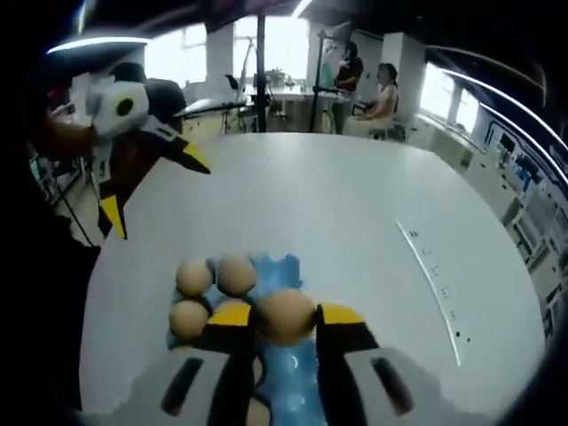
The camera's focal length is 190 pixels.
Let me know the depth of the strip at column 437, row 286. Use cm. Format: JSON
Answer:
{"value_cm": 21}
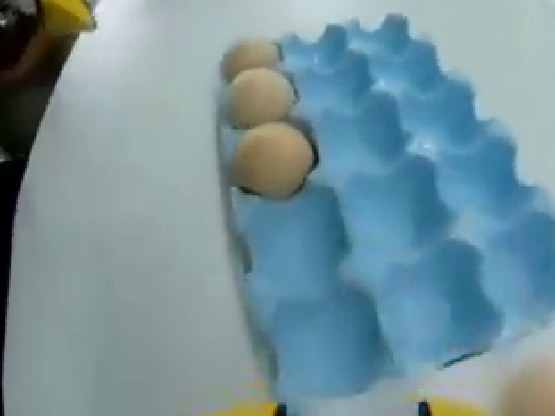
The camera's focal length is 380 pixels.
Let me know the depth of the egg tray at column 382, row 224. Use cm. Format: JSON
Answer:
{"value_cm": 17}
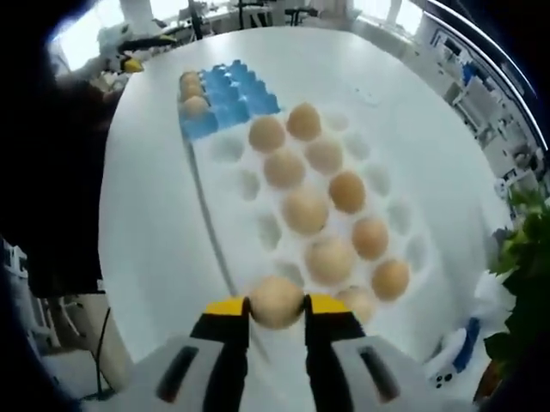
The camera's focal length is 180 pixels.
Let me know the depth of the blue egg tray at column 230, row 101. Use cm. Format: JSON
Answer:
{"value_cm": 24}
